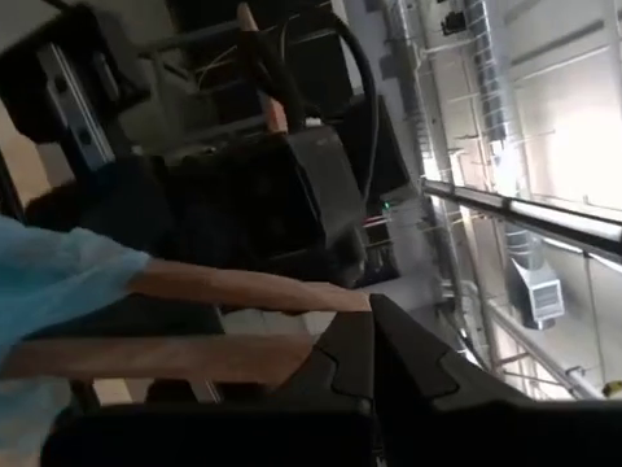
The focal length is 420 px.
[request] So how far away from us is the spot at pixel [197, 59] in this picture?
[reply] 368.4 cm.
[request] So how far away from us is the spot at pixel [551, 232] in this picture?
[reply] 241.4 cm.
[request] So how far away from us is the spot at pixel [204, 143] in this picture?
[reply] 303.7 cm.
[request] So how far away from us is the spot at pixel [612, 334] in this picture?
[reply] 324.0 cm.
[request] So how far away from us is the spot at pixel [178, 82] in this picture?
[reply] 333.9 cm.
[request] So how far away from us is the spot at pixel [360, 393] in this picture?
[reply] 5.8 cm.
